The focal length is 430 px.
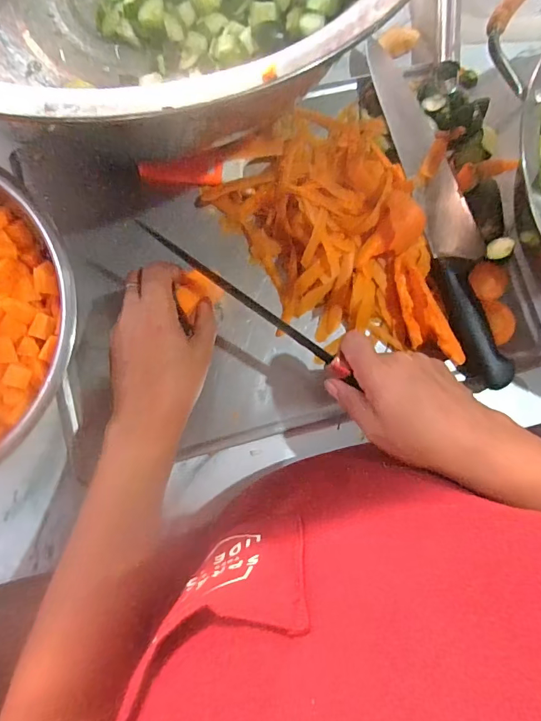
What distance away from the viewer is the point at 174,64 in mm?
427

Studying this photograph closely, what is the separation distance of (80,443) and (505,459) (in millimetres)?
345

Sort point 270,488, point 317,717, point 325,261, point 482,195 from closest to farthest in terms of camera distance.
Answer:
point 317,717 → point 270,488 → point 325,261 → point 482,195

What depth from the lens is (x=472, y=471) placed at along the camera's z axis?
283mm

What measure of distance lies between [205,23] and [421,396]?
0.40 m

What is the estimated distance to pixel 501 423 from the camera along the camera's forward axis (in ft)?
0.97

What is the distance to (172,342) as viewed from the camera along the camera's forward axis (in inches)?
12.34

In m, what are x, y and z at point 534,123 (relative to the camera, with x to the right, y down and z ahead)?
(0.211, -0.189, 0.341)

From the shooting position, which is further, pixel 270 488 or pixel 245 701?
pixel 270 488

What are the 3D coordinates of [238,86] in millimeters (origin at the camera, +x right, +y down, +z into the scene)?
(-19, -164, 261)

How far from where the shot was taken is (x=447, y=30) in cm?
43.8

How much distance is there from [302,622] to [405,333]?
286 mm

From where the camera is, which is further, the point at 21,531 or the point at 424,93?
the point at 424,93

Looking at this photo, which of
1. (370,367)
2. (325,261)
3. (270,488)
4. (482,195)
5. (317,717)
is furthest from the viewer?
(482,195)

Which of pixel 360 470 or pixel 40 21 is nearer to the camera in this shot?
pixel 360 470

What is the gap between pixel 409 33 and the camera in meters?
0.46

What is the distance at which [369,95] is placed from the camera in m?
0.45

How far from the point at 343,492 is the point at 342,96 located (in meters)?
0.39

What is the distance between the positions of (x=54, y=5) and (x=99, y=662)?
59.3 cm

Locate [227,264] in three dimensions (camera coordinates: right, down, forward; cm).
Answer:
(-4.2, -9.5, 43.0)

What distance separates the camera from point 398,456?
304 millimetres

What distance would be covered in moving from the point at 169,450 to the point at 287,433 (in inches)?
4.77

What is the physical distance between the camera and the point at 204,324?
34.9 centimetres
